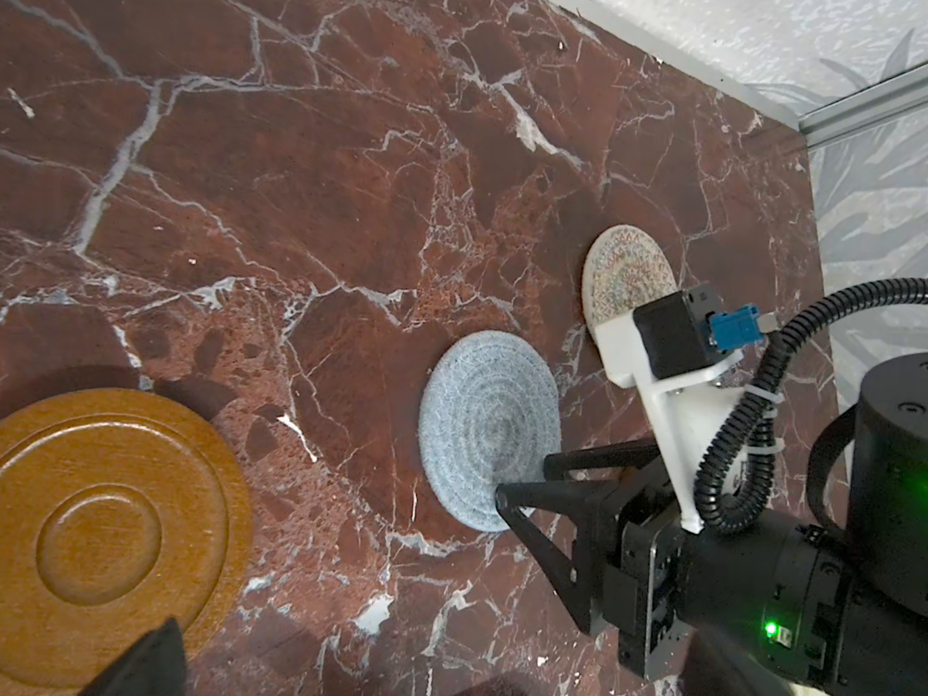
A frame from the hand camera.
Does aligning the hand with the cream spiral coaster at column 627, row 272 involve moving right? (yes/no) yes
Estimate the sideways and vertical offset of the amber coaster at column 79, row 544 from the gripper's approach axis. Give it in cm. The alignment correction needed for the amber coaster at column 79, row 544 in the gripper frame is 13.0 centimeters to the left and 6.9 centimeters down.
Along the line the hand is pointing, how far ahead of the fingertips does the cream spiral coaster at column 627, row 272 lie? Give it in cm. The cream spiral coaster at column 627, row 272: 32.5 centimeters.
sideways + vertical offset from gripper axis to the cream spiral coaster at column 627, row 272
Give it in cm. You'd move 14.7 centimeters to the right and 5.3 centimeters down.
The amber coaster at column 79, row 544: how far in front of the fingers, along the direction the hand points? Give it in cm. About 9.5 centimeters.
